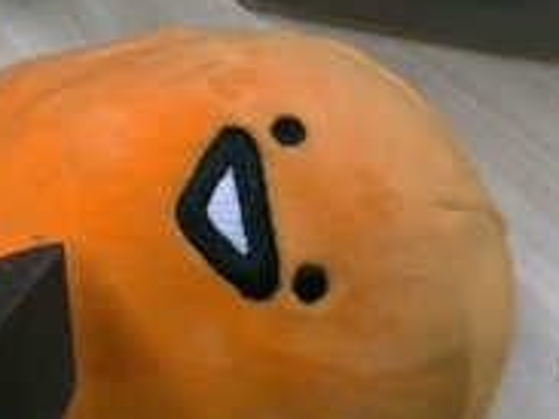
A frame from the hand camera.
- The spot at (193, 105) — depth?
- The distance from the camera to the spot at (193, 105) is 10.4 centimeters.
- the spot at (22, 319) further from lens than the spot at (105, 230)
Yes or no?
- no
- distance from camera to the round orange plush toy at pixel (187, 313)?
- Seen from the camera, the round orange plush toy at pixel (187, 313) lies at a depth of 9.9 centimeters.
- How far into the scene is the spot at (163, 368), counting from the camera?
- The spot at (163, 368) has a depth from the camera of 10.1 centimeters.
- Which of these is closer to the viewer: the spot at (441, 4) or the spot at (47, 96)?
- Between the spot at (47, 96) and the spot at (441, 4), the nearer to the camera turns out to be the spot at (47, 96).
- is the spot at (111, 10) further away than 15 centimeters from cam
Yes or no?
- yes
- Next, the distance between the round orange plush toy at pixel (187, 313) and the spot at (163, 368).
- The Euclidean distance from the round orange plush toy at pixel (187, 313) to the spot at (163, 368) measures 1.0 centimeters.
